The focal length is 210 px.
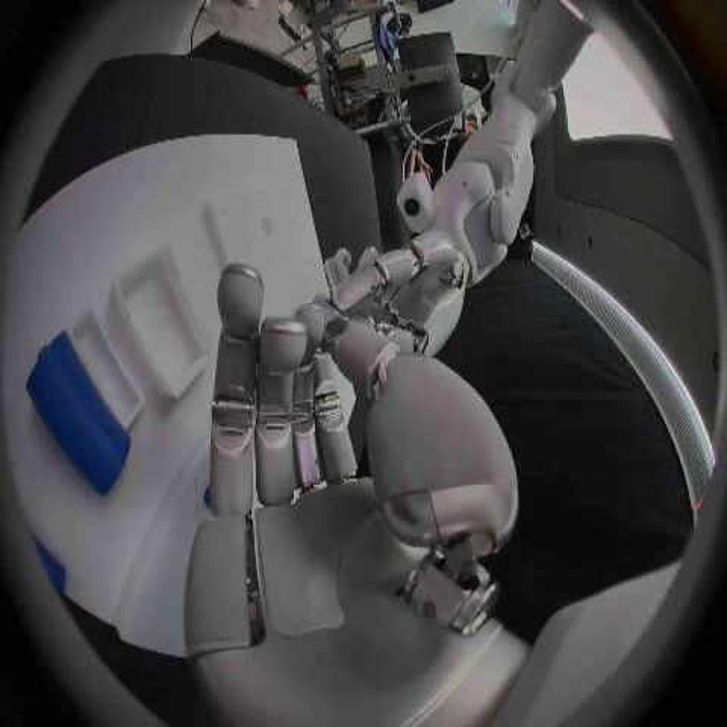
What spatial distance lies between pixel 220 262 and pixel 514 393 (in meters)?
1.28

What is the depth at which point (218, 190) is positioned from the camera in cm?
11.9

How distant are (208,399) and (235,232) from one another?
0.360 feet

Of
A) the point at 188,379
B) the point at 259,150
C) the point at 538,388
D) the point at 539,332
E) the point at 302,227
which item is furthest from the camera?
the point at 539,332

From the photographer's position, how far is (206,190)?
109mm

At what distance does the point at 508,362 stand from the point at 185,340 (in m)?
1.48

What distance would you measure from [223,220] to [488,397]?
1201 millimetres

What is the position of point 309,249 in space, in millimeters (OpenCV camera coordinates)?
(-66, -124, 253)

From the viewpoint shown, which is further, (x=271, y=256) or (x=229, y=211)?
(x=271, y=256)

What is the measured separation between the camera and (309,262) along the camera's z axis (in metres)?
0.26

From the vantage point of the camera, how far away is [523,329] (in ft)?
4.32

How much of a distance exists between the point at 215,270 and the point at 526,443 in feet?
3.67

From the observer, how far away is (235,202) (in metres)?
0.14

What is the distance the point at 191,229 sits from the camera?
0.10 metres

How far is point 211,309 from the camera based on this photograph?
0.427ft

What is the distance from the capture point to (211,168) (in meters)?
0.11

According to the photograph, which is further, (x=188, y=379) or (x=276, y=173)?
(x=276, y=173)

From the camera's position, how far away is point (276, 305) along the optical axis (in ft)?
0.65

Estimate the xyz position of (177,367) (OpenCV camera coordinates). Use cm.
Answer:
(-12.2, 0.1, 10.6)

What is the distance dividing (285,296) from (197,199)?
119mm

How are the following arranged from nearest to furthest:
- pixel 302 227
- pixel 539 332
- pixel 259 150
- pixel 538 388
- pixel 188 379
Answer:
pixel 188 379, pixel 259 150, pixel 302 227, pixel 538 388, pixel 539 332

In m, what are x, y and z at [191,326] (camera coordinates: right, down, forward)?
(-0.115, -0.022, 0.112)
